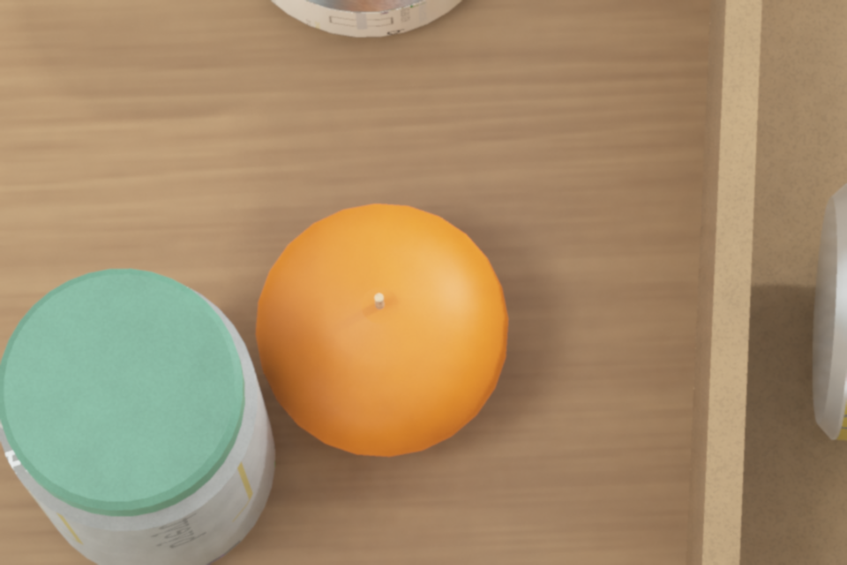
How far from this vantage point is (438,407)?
0.984m

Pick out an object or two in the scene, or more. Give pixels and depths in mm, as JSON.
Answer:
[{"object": "jar", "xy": [137, 420], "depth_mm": 916}]

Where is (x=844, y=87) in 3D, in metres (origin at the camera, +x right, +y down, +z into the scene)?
(0.128, -0.059, 1.055)

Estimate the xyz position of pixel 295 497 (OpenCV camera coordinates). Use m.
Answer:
(-0.038, 0.064, 1.033)

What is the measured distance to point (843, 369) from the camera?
0.970m

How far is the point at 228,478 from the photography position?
3.058 feet

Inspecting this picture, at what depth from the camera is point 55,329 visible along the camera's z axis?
0.921m

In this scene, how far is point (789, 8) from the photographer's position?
1061 millimetres

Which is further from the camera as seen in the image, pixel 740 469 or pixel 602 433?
pixel 602 433

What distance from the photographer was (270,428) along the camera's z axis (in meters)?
1.017

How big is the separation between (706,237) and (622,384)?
5.4 centimetres

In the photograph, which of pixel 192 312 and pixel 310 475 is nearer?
pixel 192 312

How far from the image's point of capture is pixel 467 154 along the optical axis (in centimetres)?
105.5

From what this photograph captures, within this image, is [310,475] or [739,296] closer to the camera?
[739,296]

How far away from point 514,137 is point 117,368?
188mm

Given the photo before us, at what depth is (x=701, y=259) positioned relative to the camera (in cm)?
103.4

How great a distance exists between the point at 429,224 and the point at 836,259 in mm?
117

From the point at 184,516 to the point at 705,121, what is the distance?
0.739ft
